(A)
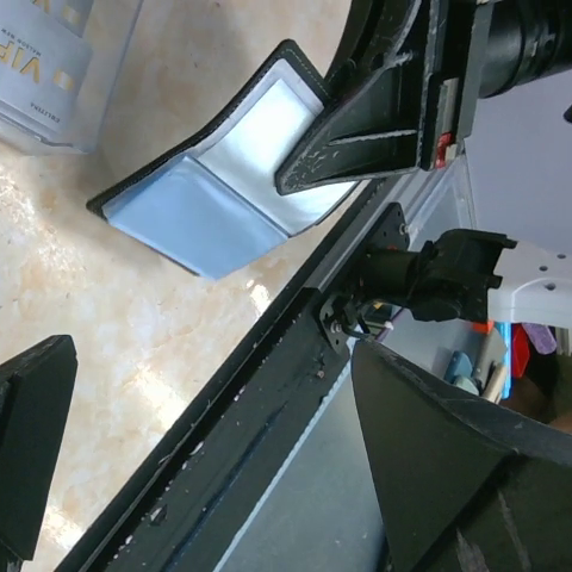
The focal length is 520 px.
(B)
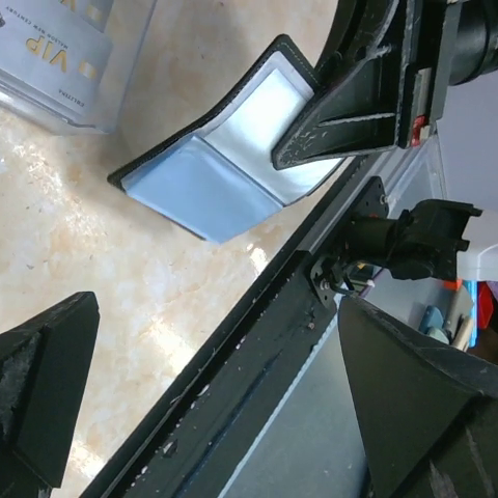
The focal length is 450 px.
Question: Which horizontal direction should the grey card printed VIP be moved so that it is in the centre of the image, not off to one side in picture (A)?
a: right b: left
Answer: a

